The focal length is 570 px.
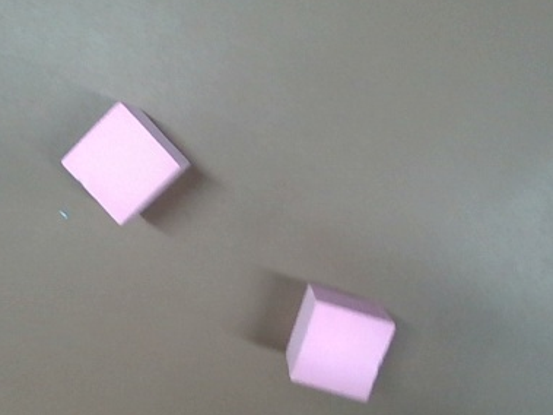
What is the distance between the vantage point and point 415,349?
47.2cm

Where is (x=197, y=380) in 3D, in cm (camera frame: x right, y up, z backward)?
(-6.7, -14.8, -46.8)

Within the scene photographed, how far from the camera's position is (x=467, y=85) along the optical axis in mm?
454

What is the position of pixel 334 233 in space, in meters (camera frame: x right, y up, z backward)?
(0.046, -0.021, -0.460)

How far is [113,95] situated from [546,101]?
332 mm

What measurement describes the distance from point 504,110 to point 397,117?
0.264 feet

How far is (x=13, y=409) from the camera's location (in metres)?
0.463

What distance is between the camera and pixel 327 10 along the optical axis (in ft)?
1.458

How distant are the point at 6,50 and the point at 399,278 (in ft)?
1.180

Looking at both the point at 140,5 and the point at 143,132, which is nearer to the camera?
the point at 143,132

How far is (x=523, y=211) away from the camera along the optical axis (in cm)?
46.4

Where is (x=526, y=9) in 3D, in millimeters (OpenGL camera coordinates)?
(182, 144, -450)

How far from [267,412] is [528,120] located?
31.3 centimetres

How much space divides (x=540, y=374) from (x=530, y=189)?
15.5cm

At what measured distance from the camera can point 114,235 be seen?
0.454 m

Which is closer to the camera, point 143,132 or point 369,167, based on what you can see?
point 143,132

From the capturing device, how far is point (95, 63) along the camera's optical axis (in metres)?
0.441

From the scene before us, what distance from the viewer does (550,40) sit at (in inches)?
17.84

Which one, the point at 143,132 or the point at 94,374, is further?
the point at 94,374

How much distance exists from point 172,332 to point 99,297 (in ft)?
0.223

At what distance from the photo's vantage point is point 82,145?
384 mm
